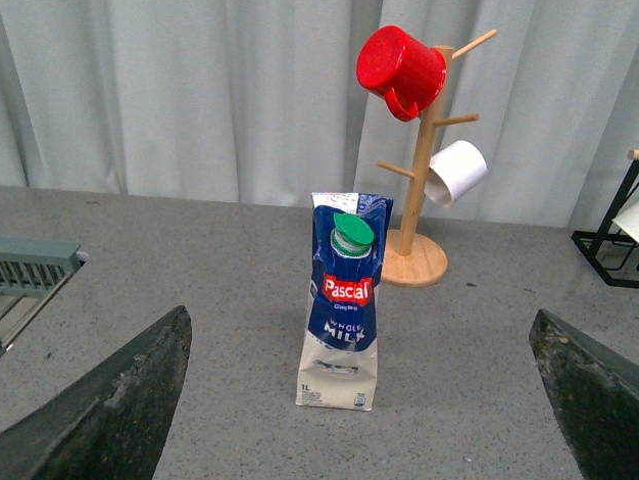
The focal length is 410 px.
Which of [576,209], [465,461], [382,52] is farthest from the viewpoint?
[576,209]

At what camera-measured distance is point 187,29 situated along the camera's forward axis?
0.585 metres

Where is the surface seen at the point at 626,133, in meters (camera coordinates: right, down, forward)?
(0.489, -0.170, 0.646)

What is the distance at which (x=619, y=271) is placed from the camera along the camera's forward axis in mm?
607

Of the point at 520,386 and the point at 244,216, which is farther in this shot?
the point at 244,216

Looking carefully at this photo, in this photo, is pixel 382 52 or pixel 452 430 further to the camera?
pixel 382 52

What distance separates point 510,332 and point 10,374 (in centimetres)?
55.1

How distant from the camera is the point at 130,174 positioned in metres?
0.716

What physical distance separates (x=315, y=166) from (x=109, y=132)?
1.163ft

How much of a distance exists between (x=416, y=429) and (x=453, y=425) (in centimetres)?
3.7

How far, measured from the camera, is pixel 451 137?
2.073 feet

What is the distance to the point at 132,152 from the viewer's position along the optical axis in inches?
27.34

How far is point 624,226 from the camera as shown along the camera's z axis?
1.841ft

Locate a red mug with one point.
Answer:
(401, 70)

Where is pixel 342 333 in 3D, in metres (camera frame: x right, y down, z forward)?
(0.017, 0.070, 0.304)

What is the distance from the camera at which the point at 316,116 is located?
0.635 metres

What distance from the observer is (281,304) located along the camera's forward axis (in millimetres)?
511

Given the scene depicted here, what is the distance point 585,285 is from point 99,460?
0.665 meters
